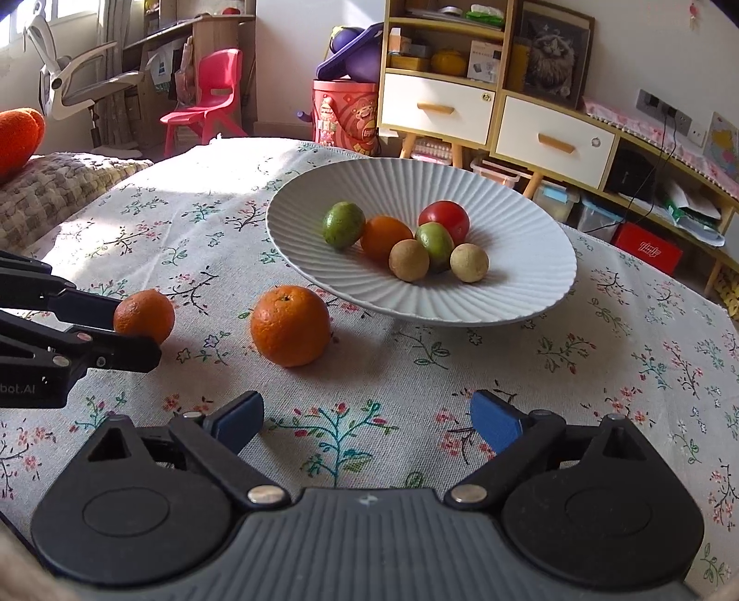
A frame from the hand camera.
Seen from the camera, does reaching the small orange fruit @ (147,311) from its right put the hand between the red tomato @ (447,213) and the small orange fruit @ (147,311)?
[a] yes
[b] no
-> a
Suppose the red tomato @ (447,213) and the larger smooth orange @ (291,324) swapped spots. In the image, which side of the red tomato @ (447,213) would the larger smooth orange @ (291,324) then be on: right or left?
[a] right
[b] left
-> a
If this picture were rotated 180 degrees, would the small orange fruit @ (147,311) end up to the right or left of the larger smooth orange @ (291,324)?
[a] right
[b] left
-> a
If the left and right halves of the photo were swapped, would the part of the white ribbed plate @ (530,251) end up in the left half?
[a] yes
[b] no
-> a
